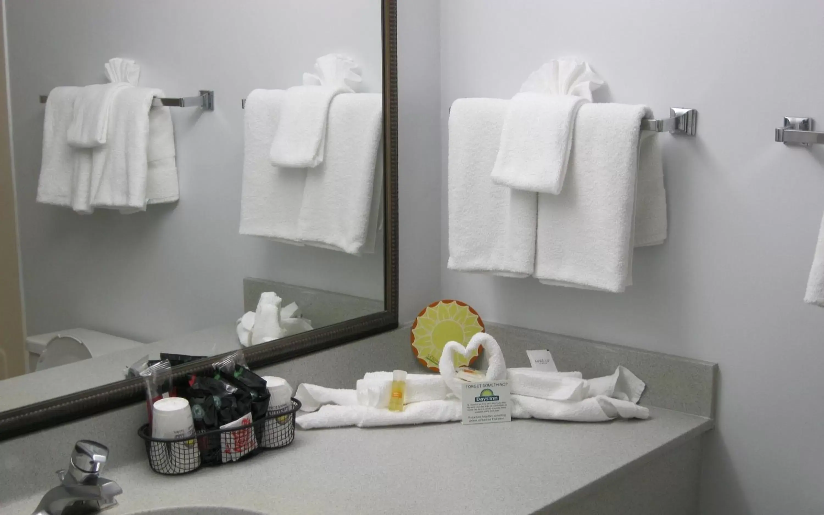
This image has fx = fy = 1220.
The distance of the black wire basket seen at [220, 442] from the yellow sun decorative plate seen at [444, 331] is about fifty-one centimetres.
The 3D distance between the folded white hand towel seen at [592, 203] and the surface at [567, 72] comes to twenty-two centimetres.
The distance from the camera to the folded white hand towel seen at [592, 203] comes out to one hundred eighty centimetres.
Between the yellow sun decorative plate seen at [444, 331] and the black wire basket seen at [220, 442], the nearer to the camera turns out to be the black wire basket.
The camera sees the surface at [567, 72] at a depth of one hundred eighty-seven centimetres.
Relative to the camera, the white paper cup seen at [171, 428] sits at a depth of one hundred sixty-five centimetres.
